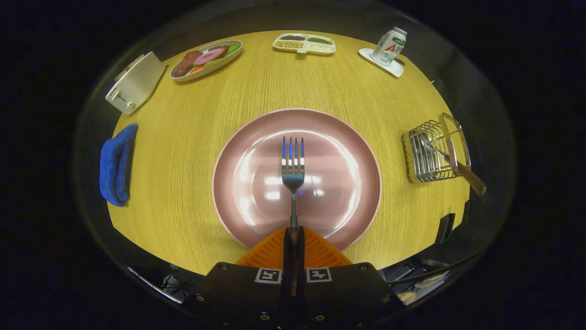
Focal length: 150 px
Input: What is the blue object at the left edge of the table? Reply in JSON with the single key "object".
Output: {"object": "cloth"}
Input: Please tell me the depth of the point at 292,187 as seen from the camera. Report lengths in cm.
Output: 15 cm
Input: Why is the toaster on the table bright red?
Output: The toaster isn't red; it is white or cream.
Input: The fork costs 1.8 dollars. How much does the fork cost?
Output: 1.8 dollars
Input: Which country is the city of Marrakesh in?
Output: Morocco
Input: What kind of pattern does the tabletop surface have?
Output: Wood grain
